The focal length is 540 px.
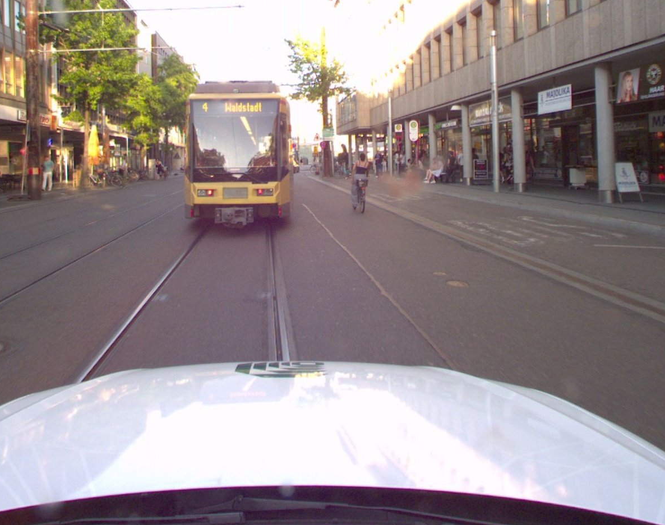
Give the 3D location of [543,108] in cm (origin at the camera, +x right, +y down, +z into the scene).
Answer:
(698, -516, 1853)

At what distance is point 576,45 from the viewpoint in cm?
1555

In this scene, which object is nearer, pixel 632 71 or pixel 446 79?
pixel 632 71

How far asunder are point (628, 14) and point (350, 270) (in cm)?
1080

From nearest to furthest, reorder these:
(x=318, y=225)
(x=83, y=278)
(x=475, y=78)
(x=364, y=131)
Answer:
(x=83, y=278), (x=318, y=225), (x=475, y=78), (x=364, y=131)

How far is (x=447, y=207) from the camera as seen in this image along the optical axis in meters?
16.9

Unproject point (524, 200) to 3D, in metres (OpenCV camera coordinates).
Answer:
(5.37, -1.82, 16.17)

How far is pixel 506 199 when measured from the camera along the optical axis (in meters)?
16.9

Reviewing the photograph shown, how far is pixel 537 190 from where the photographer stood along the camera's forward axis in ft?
69.7

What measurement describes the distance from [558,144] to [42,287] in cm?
2302

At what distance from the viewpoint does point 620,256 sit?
8.89 metres

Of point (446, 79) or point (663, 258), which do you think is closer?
point (663, 258)

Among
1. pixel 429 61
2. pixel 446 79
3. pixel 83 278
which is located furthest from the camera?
pixel 429 61

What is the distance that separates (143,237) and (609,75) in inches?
623

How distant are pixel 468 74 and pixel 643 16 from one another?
10.9m

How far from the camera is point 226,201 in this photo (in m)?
10.5

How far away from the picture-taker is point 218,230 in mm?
11821

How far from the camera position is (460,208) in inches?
647

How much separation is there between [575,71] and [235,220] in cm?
1234

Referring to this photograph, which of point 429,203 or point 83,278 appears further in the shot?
point 429,203

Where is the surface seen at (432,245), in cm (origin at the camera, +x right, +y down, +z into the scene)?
(172, -35, 1004)

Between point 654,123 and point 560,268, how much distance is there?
42.6ft

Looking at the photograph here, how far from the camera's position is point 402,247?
32.1ft
